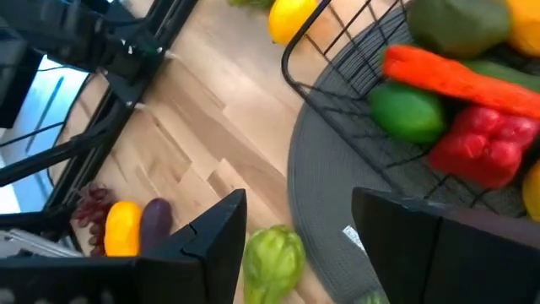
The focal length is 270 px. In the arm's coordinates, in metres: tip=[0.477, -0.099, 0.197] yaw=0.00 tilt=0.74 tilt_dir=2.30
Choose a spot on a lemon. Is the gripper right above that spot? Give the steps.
Lemon: at (291, 12)
Going straight down, the gripper lands at: (388, 199)
Offset right in the picture ~ -0.084 m
Offset up in the picture ~ 0.211 m
Picture right, in the arm's axes = (cos(yaw), sin(yaw)) = (cos(0.00), sin(0.00)) = (1.000, 0.000)
Picture up, in the arm's axes = (-sin(yaw), cos(yaw)) = (0.000, 1.000)
Move = offset right * picture right + offset up * picture up = -0.084 * (1.000, 0.000) + 0.211 * (0.000, 1.000) = (-0.084, 0.211) m
Goal = tip + move = (0.477, -0.099) + (-0.084, 0.211) = (0.393, 0.112) m
Length of the move = sqrt((-0.084)**2 + 0.211**2) = 0.227 m
Lined up (within 0.02 m)? 0.227 >= 0.02, so no
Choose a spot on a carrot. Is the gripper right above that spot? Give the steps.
Carrot: at (413, 66)
Going straight down, the gripper lands at: (388, 199)
Offset right in the picture ~ 0.037 m
Offset up in the picture ~ 0.104 m
Picture right, in the arm's axes = (cos(yaw), sin(yaw)) = (cos(0.00), sin(0.00)) = (1.000, 0.000)
Picture up, in the arm's axes = (-sin(yaw), cos(yaw)) = (0.000, 1.000)
Move = offset right * picture right + offset up * picture up = 0.037 * (1.000, 0.000) + 0.104 * (0.000, 1.000) = (0.037, 0.104) m
Goal = tip + move = (0.477, -0.099) + (0.037, 0.104) = (0.514, 0.005) m
Length of the move = sqrt(0.037**2 + 0.104**2) = 0.110 m
Lined up (within 0.02 m)? 0.110 >= 0.02, so no
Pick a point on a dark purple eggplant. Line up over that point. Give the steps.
Dark purple eggplant: at (156, 220)
Going straight down, the gripper lands at: (388, 199)
Offset right in the picture ~ -0.306 m
Offset up in the picture ~ -0.033 m
Picture right, in the arm's axes = (cos(yaw), sin(yaw)) = (cos(0.00), sin(0.00)) = (1.000, 0.000)
Picture up, in the arm's axes = (-sin(yaw), cos(yaw)) = (0.000, 1.000)
Move = offset right * picture right + offset up * picture up = -0.306 * (1.000, 0.000) + (-0.033) * (0.000, 1.000) = (-0.306, -0.033) m
Goal = tip + move = (0.477, -0.099) + (-0.306, -0.033) = (0.171, -0.132) m
Length of the move = sqrt((-0.306)**2 + (-0.033)**2) = 0.308 m
Already lined up (within 0.02 m)? 0.308 >= 0.02, so no
